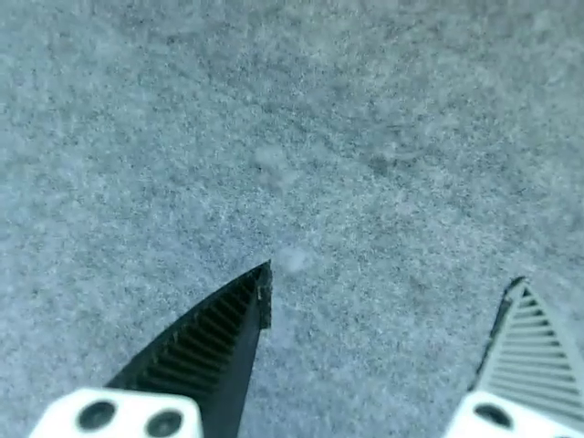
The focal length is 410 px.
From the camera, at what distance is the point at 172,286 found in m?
0.187

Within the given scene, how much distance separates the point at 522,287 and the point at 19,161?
0.218 meters

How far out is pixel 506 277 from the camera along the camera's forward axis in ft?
0.544

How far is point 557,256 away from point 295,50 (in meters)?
0.137

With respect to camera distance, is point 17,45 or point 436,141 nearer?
point 436,141

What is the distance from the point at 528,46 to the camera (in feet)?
0.546

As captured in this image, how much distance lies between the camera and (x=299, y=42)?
0.179 meters

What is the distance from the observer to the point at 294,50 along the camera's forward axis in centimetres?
18.0

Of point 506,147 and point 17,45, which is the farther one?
point 17,45

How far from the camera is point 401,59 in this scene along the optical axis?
17.3 centimetres

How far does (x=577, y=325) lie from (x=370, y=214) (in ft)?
0.299

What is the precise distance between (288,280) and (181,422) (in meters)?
0.107

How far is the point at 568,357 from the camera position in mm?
84

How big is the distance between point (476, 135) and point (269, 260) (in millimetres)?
100

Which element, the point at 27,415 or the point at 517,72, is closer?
the point at 517,72

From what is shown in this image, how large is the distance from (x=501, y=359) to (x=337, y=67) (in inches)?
5.24

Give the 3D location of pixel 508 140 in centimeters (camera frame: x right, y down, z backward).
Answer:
(8.8, -3.2, -16.7)

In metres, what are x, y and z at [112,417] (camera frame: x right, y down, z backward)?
(-0.031, 0.035, -0.073)

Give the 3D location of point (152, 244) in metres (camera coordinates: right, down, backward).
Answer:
(-0.063, 0.010, -0.189)

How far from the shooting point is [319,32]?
17.8cm

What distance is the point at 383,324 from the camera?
17.3 cm
